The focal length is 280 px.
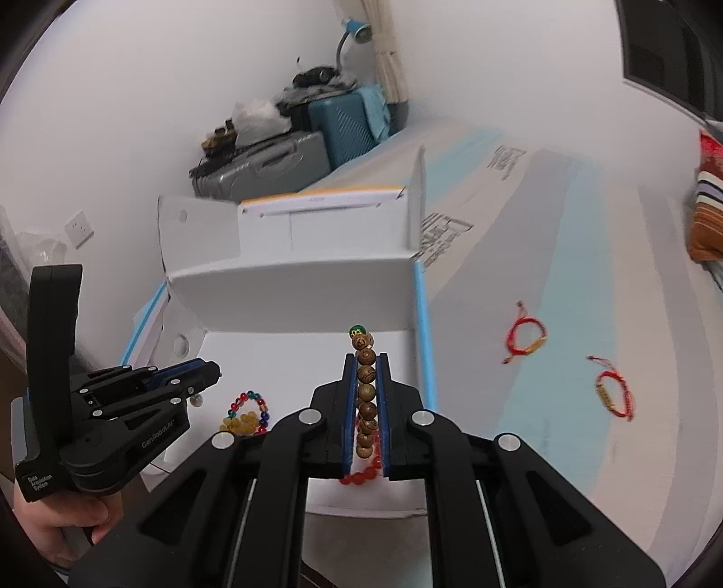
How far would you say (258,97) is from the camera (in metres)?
0.831

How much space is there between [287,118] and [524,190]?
2.575 feet

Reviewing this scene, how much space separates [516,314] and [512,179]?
0.559 meters

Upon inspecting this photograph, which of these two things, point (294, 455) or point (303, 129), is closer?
point (294, 455)

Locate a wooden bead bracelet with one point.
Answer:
(366, 394)

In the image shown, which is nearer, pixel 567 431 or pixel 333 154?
pixel 567 431

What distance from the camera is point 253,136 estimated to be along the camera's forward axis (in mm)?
745

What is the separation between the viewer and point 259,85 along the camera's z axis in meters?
0.803

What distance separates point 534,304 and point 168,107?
1.141m

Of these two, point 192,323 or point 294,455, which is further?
point 192,323

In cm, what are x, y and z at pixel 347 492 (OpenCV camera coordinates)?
(-2.2, 19.5, 22.5)

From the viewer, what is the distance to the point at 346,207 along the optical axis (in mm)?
498

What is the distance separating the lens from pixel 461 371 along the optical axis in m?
0.309

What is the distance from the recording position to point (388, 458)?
6.3cm

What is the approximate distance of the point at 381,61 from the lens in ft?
2.849

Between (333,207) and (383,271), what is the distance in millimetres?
261

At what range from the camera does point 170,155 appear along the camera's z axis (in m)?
0.672

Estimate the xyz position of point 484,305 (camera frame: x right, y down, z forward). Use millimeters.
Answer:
(165, 15, 378)
